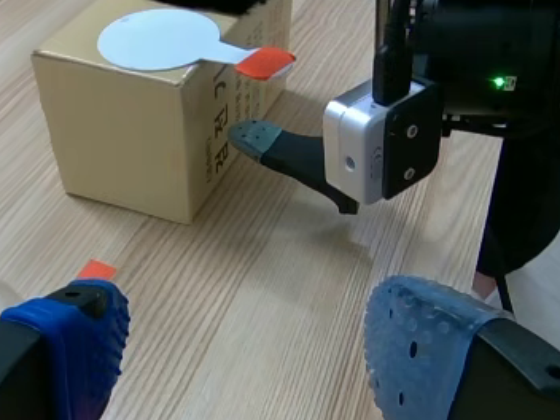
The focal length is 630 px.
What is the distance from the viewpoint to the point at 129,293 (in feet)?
1.133

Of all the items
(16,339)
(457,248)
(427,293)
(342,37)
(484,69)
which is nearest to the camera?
(16,339)

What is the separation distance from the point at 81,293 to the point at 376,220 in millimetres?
294

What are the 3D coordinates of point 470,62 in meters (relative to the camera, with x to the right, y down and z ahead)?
(0.080, -0.062, 0.288)

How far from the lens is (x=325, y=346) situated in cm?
32.5

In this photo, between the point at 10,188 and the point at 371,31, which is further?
the point at 371,31

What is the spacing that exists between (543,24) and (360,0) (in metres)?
0.364

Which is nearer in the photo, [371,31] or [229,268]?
[229,268]

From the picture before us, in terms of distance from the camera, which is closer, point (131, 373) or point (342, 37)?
point (131, 373)

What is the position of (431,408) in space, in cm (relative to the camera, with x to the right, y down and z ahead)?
(2.8, 3.7, 11.8)

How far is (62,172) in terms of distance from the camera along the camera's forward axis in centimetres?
39.7

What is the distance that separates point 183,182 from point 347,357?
0.137 meters

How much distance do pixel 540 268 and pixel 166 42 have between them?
3.637ft

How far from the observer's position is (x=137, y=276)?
356mm

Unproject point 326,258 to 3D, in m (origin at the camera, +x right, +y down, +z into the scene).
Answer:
(0.027, 0.029, 0.371)

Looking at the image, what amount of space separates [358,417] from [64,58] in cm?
24.4

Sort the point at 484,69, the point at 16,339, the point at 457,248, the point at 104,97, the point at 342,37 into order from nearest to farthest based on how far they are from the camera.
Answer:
the point at 16,339 → the point at 484,69 → the point at 104,97 → the point at 457,248 → the point at 342,37

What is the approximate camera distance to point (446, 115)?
1.037 ft

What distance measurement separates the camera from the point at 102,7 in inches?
14.78

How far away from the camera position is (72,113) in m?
0.362

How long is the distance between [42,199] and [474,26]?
0.274 meters

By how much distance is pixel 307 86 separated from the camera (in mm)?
509

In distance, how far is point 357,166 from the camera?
0.252m
